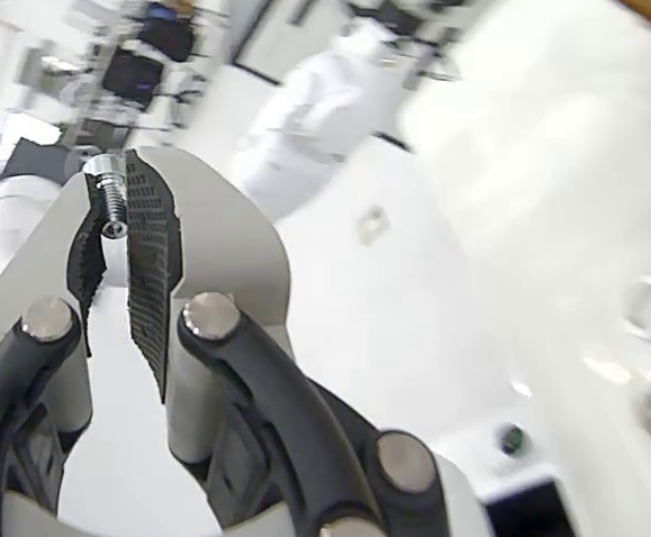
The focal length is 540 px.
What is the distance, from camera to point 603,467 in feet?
1.644

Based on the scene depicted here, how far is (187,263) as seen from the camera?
9.6 cm

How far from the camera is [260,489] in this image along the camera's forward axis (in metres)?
0.082

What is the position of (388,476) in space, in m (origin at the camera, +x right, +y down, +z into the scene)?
(0.007, 0.027, 0.079)

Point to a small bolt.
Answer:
(106,185)

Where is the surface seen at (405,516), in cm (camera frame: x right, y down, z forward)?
(0.9, 3.1, 7.6)

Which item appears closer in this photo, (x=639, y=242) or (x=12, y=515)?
(x=12, y=515)

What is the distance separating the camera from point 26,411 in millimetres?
72

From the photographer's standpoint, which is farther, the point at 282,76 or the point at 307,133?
the point at 282,76

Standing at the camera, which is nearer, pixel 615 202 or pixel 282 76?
pixel 615 202

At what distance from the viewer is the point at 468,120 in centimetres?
76.4

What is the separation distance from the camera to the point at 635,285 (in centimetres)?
52.1

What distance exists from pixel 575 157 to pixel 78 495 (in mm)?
552

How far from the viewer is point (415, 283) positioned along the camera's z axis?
1800 millimetres

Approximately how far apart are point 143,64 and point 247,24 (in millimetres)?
3433

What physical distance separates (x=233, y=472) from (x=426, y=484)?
3.0 centimetres

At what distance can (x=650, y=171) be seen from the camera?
54.1 cm

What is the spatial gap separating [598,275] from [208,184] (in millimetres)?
514
